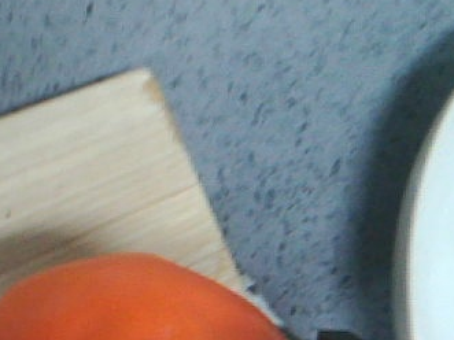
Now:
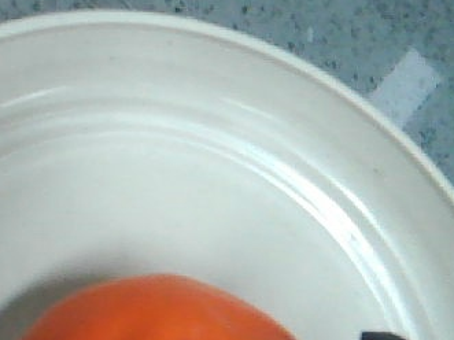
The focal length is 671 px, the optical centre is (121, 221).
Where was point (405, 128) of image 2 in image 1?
out of view
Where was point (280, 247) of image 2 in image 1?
out of view
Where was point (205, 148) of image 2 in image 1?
out of view
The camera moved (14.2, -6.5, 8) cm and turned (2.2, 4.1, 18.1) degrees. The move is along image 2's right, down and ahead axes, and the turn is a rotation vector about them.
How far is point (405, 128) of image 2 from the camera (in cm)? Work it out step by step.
Same point in image 1: out of view, so can't triangulate
Depth ~ 21.6 cm
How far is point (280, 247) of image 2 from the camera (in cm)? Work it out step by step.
Same point in image 1: out of view, so can't triangulate
Depth ~ 18.8 cm
